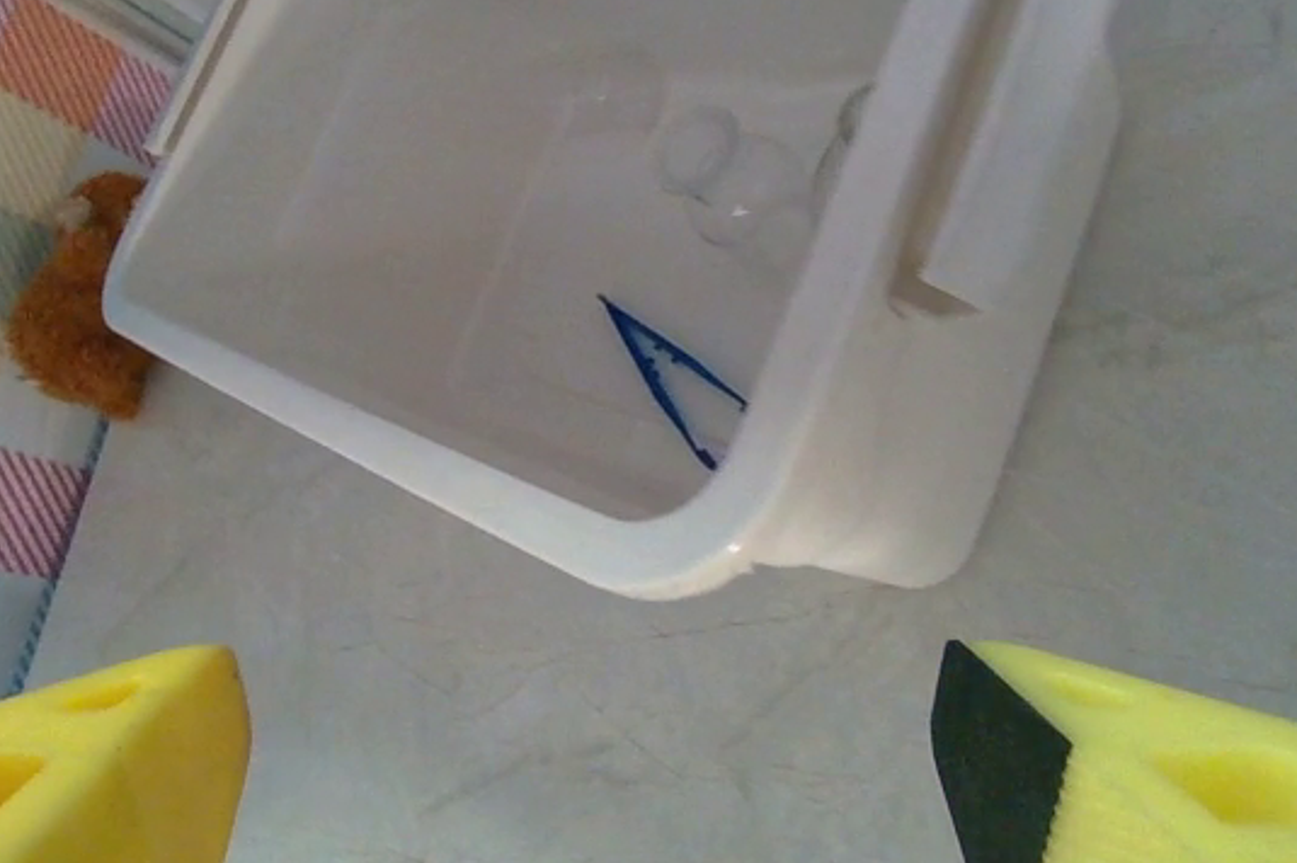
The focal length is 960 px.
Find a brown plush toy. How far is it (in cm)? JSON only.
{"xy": [61, 340], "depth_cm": 65.6}
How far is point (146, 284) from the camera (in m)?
0.382
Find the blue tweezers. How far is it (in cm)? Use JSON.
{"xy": [648, 347], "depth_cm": 41.6}
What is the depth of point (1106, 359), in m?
0.301
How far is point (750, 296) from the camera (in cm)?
39.2
